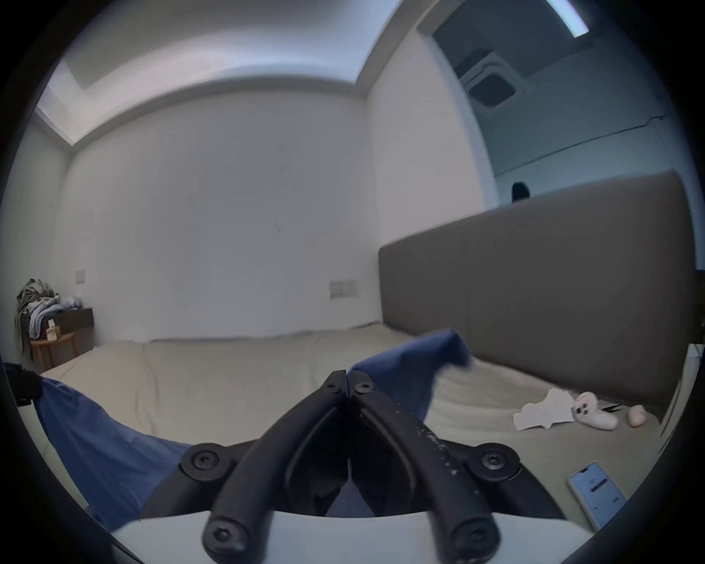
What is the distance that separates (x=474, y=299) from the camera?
24.10 inches

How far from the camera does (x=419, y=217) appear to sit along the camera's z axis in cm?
96.3

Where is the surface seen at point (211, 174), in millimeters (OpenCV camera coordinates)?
(-914, -704, 1028)

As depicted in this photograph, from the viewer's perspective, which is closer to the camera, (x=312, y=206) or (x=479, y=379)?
(x=479, y=379)

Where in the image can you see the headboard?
[553,290]

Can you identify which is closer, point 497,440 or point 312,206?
point 497,440

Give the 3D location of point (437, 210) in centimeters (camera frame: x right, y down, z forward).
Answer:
(37.6, -31.8, 83.8)

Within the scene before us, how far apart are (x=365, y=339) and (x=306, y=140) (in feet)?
4.464

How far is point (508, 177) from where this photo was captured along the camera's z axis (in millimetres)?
3356

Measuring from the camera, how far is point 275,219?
1184mm

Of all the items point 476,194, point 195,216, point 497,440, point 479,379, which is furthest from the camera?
point 195,216

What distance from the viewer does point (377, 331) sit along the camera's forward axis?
3.831 feet

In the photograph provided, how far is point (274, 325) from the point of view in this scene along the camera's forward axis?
1.189 metres

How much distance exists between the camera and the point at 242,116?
1061 millimetres

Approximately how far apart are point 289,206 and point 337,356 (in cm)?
93.4

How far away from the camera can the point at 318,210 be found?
1.271 meters

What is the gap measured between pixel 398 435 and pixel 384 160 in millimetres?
1448

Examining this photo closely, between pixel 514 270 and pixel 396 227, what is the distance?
2.572 ft
